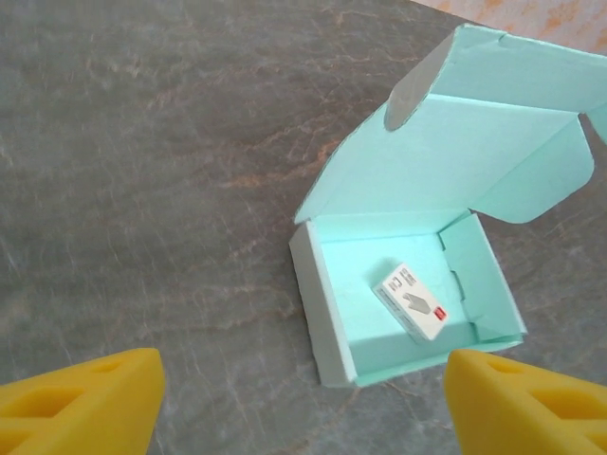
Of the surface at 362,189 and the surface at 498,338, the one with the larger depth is the surface at 498,338.
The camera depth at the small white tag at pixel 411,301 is 273 millimetres.
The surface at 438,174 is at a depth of 238 millimetres.
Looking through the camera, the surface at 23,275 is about 204 millimetres away.
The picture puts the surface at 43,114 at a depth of 246 millimetres.
